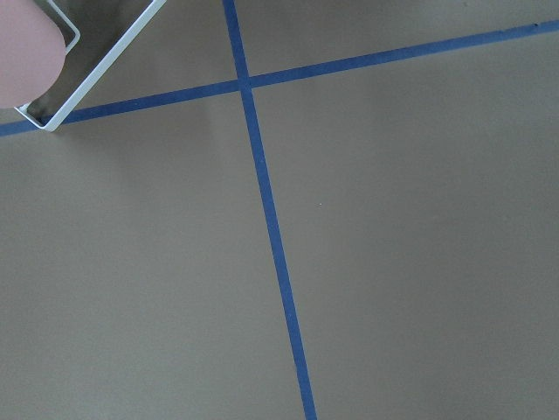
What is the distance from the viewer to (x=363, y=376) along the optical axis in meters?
0.364

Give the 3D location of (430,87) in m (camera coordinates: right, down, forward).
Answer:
(0.133, -0.110, 0.359)

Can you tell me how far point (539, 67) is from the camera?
362mm

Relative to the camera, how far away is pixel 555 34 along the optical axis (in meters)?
0.362

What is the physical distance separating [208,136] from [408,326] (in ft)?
0.801

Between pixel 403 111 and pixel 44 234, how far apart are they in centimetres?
33.0

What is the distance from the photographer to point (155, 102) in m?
0.350

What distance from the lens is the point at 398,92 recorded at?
358 mm

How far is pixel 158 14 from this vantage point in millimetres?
348

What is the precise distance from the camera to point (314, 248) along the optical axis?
35.9 centimetres

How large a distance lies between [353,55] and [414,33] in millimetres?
58

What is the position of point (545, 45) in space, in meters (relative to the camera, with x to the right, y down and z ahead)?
(0.238, -0.150, 0.362)

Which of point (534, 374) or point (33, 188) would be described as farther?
point (534, 374)

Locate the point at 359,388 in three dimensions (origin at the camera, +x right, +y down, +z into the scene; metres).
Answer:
(0.071, 0.157, 0.364)

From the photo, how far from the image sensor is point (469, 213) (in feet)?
1.192

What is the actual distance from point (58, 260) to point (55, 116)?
12.1 cm

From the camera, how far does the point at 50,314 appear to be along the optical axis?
351 millimetres

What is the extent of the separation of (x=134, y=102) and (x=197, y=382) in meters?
0.249

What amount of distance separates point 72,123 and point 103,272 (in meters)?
0.130
